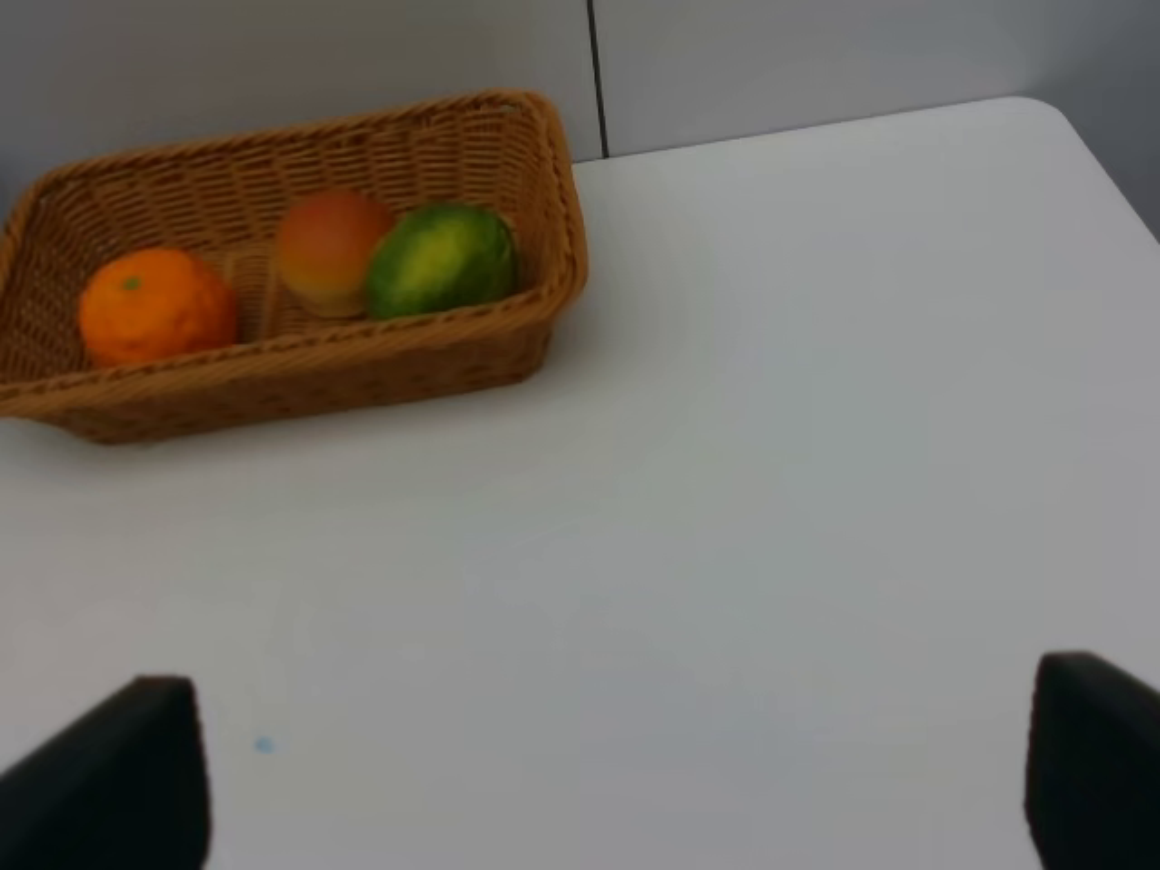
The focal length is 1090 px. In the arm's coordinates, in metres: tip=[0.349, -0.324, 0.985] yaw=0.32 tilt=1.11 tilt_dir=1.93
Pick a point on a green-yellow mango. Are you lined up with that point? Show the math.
Green-yellow mango: pixel (439, 261)
Spot straight below the gripper: below the picture
Offset right in the picture ≈ -0.083 m
Offset up in the picture ≈ 0.337 m
Picture right, in the arm's axes = (cos(yaw), sin(yaw)) = (cos(0.32), sin(0.32)) = (0.949, 0.315)
Picture up, in the arm's axes = (-sin(yaw), cos(yaw)) = (-0.315, 0.949)
Move = offset right × picture right + offset up × picture up = -0.083 × (0.949, 0.315) + 0.337 × (-0.315, 0.949) = (-0.185, 0.294) m
New position = tip + move = (0.349, -0.324) + (-0.185, 0.294) = (0.164, -0.030) m
Distance to move = √((-0.185)² + 0.294²) = 0.347 m
Lined up (within 0.02 m)? 0.347 ≥ 0.02, so no
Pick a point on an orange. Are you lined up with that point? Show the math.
Orange: pixel (154, 303)
Spot straight below the gripper: below the picture
Offset right in the picture ≈ -0.214 m
Offset up in the picture ≈ 0.326 m
Picture right, in the arm's axes = (cos(yaw), sin(yaw)) = (cos(0.32), sin(0.32)) = (0.949, 0.315)
Picture up, in the arm's axes = (-sin(yaw), cos(yaw)) = (-0.315, 0.949)
Move = offset right × picture right + offset up × picture up = -0.214 × (0.949, 0.315) + 0.326 × (-0.315, 0.949) = (-0.306, 0.242) m
New position = tip + move = (0.349, -0.324) + (-0.306, 0.242) = (0.043, -0.082) m
Distance to move = √((-0.306)² + 0.242²) = 0.390 m
Lined up (within 0.02 m)? 0.390 ≥ 0.02, so no
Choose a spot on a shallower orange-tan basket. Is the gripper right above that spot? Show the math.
Shallower orange-tan basket: pixel (274, 372)
Spot straight below the gripper: below the picture
Offset right in the picture ≈ -0.152 m
Offset up in the picture ≈ 0.281 m
Picture right, in the arm's axes = (cos(yaw), sin(yaw)) = (cos(0.32), sin(0.32)) = (0.949, 0.315)
Picture up, in the arm's axes = (-sin(yaw), cos(yaw)) = (-0.315, 0.949)
Move = offset right × picture right + offset up × picture up = -0.152 × (0.949, 0.315) + 0.281 × (-0.315, 0.949) = (-0.233, 0.219) m
New position = tip + move = (0.349, -0.324) + (-0.233, 0.219) = (0.116, -0.105) m
Distance to move = √((-0.233)² + 0.219²) = 0.320 m
Lined up (within 0.02 m)? 0.320 ≥ 0.02, so no
